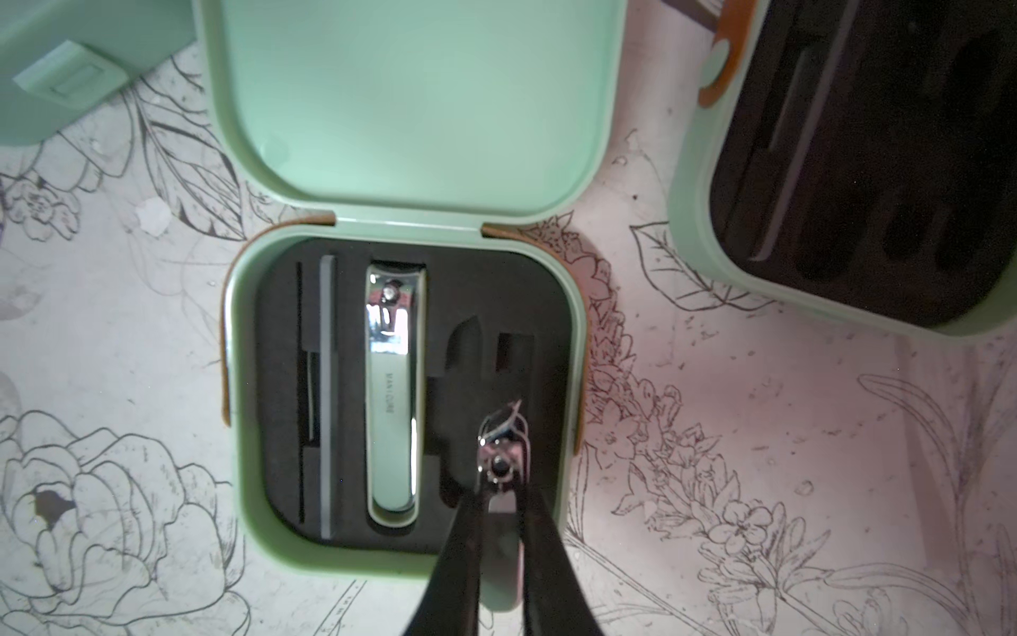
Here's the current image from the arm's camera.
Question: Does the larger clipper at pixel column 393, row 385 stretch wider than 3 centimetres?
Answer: no

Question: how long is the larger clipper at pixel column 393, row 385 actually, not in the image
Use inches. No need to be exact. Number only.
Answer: 3

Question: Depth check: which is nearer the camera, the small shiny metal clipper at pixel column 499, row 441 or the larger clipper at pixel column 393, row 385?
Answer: small shiny metal clipper

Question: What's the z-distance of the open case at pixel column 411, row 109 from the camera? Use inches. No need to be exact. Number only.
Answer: 4

